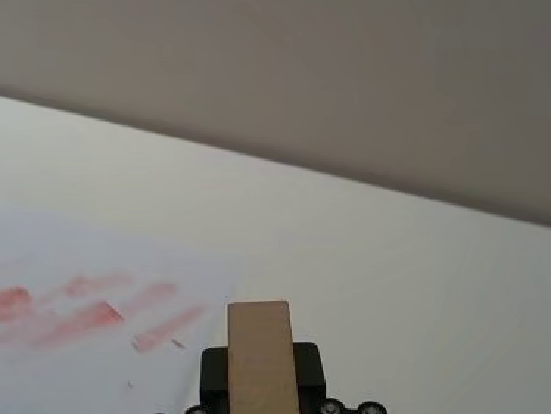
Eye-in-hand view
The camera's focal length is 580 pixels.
point (x=478, y=344) depth - 285 millimetres
point (x=80, y=97) depth - 413 millimetres
point (x=341, y=239) depth - 331 millimetres
point (x=366, y=167) depth - 369 millimetres
point (x=44, y=348) depth - 268 millimetres
point (x=268, y=286) depth - 304 millimetres
point (x=84, y=380) depth - 258 millimetres
